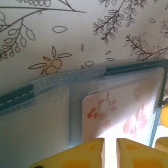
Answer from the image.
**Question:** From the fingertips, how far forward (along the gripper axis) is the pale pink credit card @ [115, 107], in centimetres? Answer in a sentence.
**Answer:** In the pointing direction, the distance still to close between the jaws and the pale pink credit card @ [115, 107] is 2.3cm.

